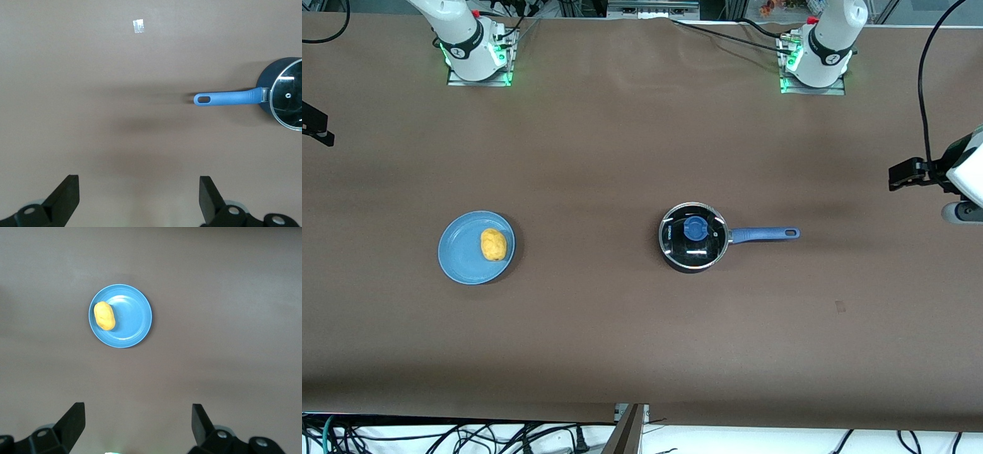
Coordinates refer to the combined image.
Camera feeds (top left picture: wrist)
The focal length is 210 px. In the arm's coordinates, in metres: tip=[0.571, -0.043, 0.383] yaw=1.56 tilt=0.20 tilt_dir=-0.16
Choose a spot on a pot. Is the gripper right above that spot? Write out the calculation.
Pot: at (270, 78)
Going straight down, the gripper lands at: (153, 83)
Gap right in the picture ≈ 0.273 m
Gap up in the picture ≈ 0.019 m
Picture right, in the arm's axes = (cos(yaw), sin(yaw)) = (cos(1.56), sin(1.56)) = (0.011, 1.000)
Picture up, in the arm's axes = (-sin(yaw), cos(yaw)) = (-1.000, 0.011)
Move = gap right × picture right + gap up × picture up = 0.273 × (0.011, 1.000) + 0.019 × (-1.000, 0.011) = (-0.016, 0.273) m
New position = tip + move = (0.571, -0.043) + (-0.016, 0.273) = (0.555, 0.230) m
Distance to move = √((-0.016)² + 0.273²) = 0.273 m
Lined up (within 0.02 m)? 0.273 ≥ 0.02, so no
